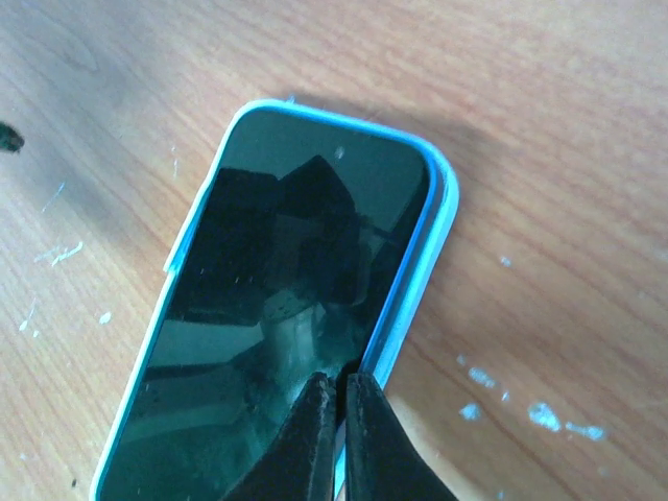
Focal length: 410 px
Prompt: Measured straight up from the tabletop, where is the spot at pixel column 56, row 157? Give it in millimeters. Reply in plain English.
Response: Its height is 0 millimeters.

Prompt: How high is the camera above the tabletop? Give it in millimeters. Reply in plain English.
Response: The camera is at 102 millimeters.

